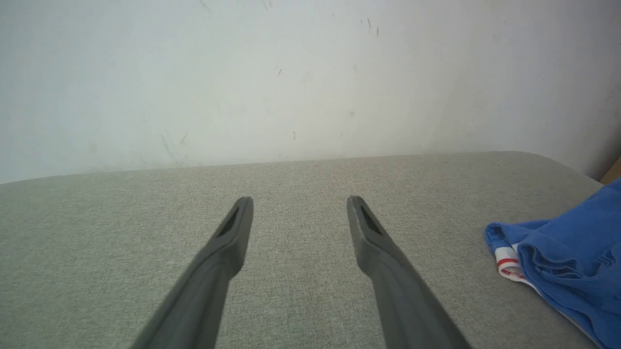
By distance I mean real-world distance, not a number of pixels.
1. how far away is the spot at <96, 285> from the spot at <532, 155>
65.2 cm
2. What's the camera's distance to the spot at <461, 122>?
57.9 cm
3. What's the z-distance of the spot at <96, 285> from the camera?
19.1 cm
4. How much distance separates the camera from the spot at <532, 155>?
43.0 cm
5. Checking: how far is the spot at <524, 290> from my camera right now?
19.8 cm
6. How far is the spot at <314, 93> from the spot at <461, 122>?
37.7 cm
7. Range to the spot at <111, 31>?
36.7 cm
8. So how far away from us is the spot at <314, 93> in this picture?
48.2 cm
